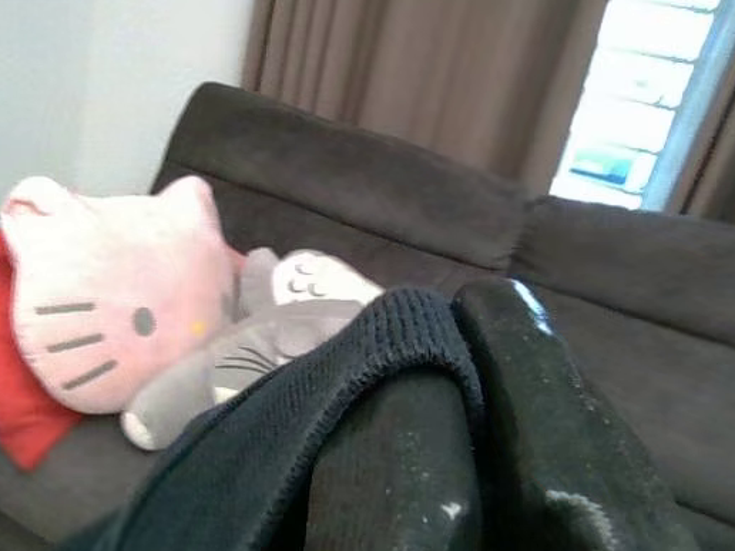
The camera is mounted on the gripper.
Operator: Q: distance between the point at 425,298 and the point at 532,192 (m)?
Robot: 1.148 metres.
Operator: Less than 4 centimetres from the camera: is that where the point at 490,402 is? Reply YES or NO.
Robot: NO.
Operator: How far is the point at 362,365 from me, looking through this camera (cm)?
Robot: 6.7 centimetres.
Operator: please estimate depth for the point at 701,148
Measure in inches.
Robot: 48.3 inches.
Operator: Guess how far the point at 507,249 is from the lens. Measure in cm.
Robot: 111.3 centimetres.
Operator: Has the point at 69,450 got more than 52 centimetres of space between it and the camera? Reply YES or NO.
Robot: YES.
